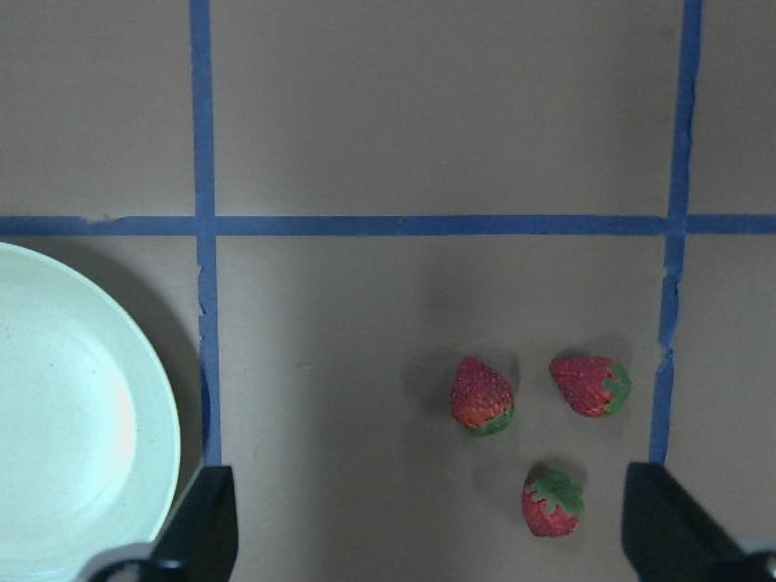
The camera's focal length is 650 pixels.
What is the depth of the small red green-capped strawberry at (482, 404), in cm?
31.6
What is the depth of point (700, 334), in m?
0.335
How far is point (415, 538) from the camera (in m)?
0.354
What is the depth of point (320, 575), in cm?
35.7
